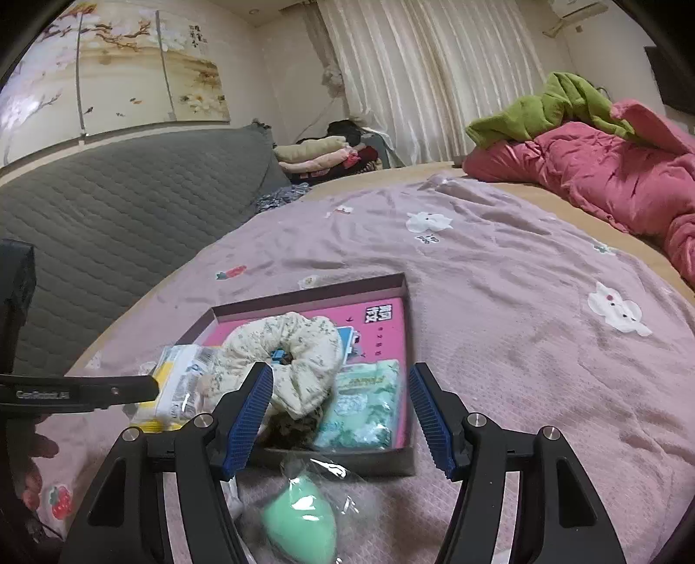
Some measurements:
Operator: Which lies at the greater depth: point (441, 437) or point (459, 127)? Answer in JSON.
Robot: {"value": "point (459, 127)"}
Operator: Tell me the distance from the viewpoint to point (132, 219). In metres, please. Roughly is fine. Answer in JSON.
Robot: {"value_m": 0.65}
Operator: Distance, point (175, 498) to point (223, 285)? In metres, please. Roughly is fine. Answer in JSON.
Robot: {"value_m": 0.43}
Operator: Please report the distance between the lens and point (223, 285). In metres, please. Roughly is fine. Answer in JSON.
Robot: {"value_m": 0.51}
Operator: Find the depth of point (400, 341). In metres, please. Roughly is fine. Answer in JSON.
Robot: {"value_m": 0.25}
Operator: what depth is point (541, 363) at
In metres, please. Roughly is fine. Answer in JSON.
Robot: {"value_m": 0.17}
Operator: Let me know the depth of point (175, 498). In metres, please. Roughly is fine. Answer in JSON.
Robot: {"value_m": 0.14}
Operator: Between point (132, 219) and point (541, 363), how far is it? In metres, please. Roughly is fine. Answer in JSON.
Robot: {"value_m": 1.02}
